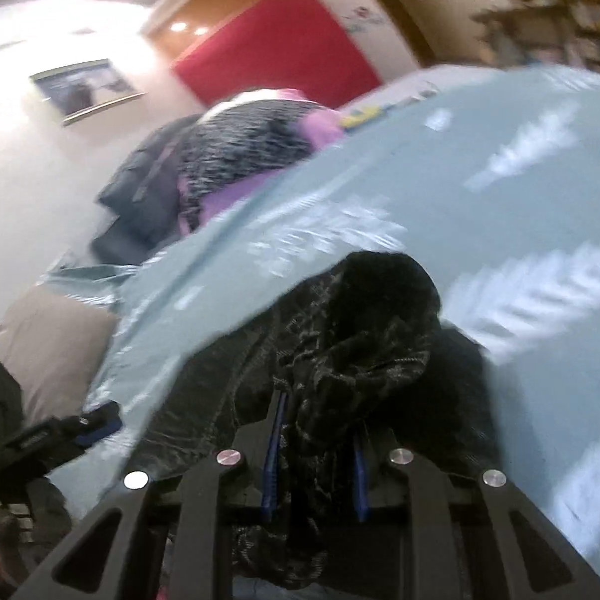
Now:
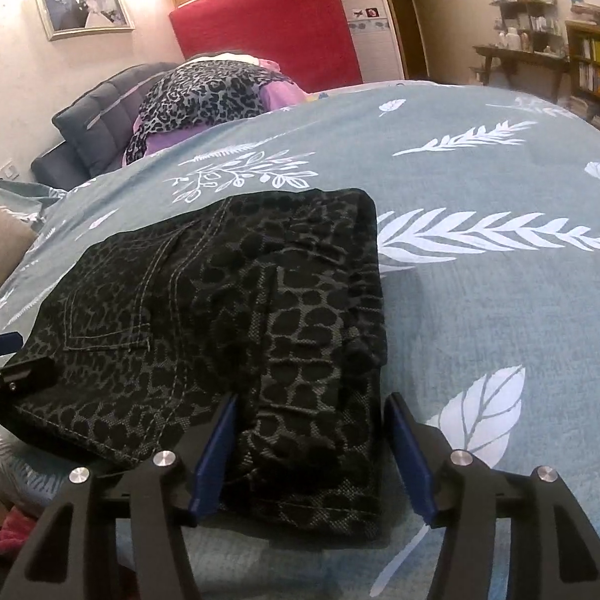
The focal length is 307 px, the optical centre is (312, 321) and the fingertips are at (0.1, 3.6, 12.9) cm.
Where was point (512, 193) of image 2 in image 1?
[588, 213]
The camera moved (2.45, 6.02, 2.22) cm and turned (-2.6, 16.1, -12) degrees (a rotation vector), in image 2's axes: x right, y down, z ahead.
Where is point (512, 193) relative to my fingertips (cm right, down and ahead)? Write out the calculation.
Same point in image 1: (588, 213)
Lens distortion: too large to triangulate
Depth ≈ 22.5 cm
Right of the camera ≈ 18.9 cm
Down from the camera ≈ -12.1 cm
Offset = (right, down, depth) − fingertips = (18.9, -12.1, 22.5) − (0.1, 3.6, 12.9) = (18.8, -15.7, 9.6) cm
Would closing now pinch that exact spot? no
